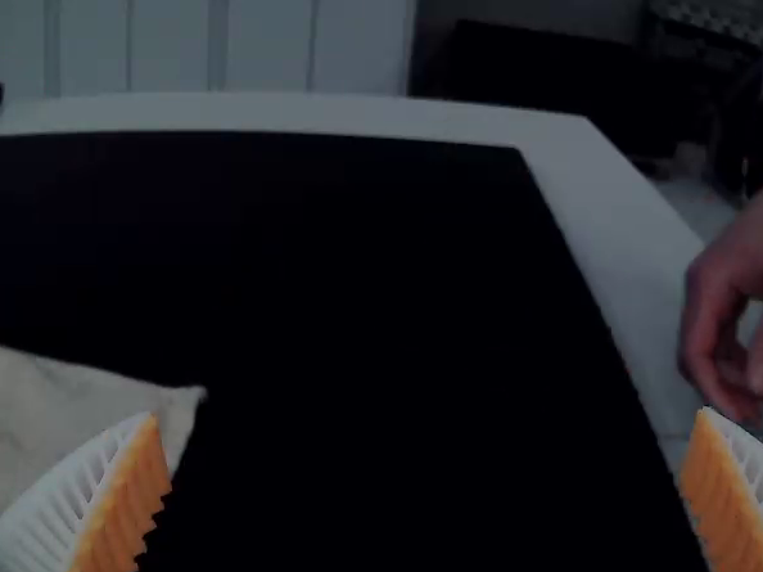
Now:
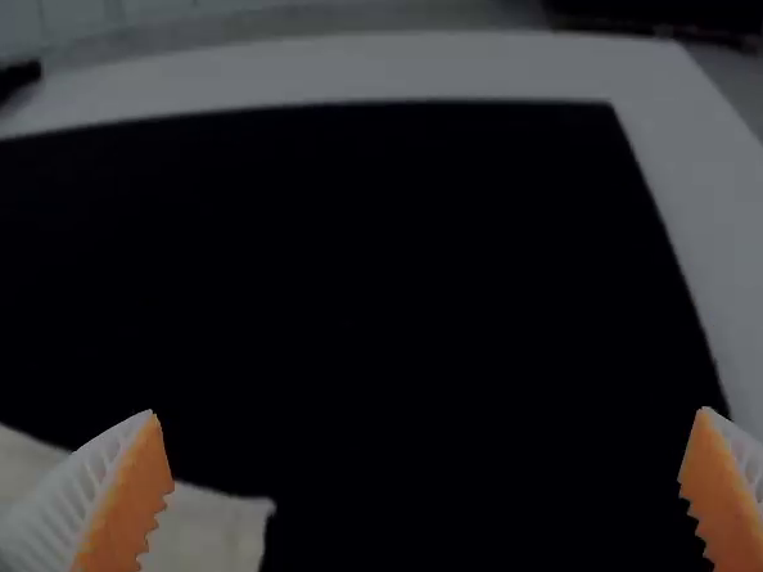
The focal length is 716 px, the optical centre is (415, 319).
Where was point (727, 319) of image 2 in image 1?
[625, 294]
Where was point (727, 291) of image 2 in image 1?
[624, 278]
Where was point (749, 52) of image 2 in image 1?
[662, 177]
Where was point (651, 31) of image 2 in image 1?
hidden
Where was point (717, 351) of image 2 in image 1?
[617, 314]
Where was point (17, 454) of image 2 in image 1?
out of view
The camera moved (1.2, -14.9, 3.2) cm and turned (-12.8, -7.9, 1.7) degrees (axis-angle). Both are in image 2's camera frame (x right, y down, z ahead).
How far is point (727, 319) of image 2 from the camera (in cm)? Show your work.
Same point in image 1: (625, 294)
Lens distortion: too large to triangulate
Depth by eye ≈ 48.9 cm
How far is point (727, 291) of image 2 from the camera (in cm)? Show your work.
Same point in image 1: (624, 278)
Lens distortion: too large to triangulate
Depth by eye ≈ 51.5 cm
